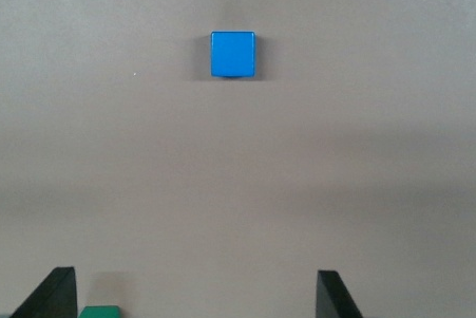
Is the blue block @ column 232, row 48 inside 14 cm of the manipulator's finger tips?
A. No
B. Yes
A. No
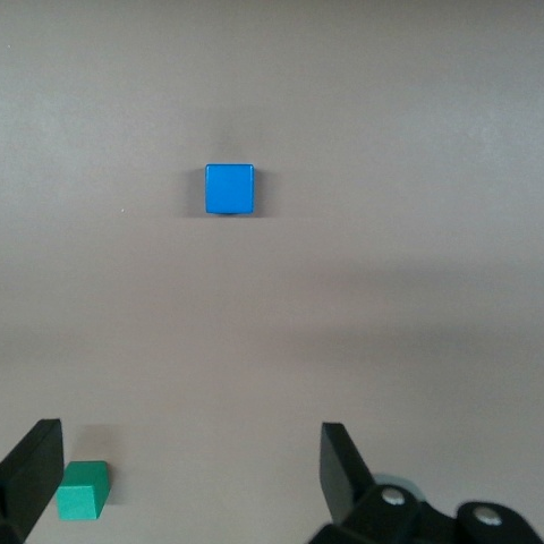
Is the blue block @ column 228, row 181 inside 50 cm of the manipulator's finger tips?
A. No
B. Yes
B. Yes
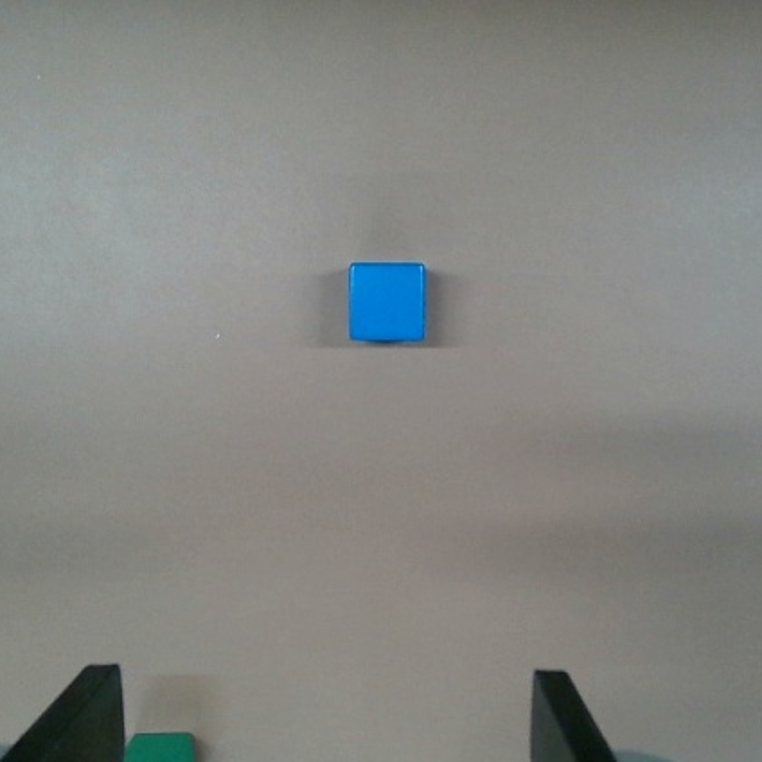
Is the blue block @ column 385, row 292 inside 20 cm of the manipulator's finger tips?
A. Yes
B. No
B. No
